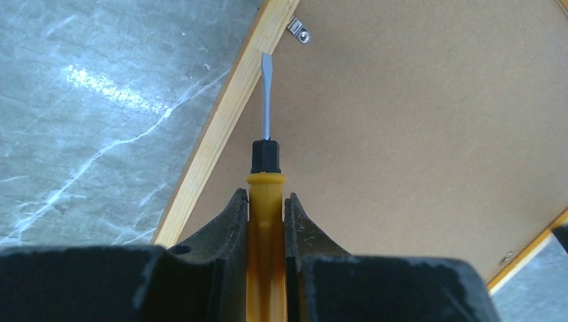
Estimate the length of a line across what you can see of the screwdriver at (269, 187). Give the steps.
Real size ≈ 1.4 cm
Opposite edges: (249, 187), (281, 187)
Apparent size = 281 - 249 = 32 px
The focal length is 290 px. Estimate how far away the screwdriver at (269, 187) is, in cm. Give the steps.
Distance = focal length * real size / apparent size = 290 * 1.4 / 32 = 12.7 cm
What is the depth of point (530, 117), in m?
0.256
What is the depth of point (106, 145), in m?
0.186
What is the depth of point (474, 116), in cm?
24.0
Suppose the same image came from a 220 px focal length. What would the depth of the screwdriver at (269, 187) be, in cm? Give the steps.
Distance = focal length * real size / apparent size = 220 * 1.4 / 32 = 9.6 cm
